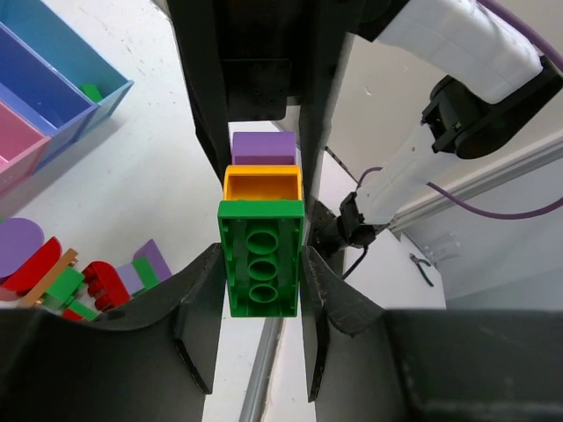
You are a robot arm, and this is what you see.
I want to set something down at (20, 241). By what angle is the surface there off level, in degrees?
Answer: 1
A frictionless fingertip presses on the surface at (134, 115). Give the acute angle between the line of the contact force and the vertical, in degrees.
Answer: 0
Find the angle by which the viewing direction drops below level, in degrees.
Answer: 35
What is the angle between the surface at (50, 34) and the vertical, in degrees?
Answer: 0
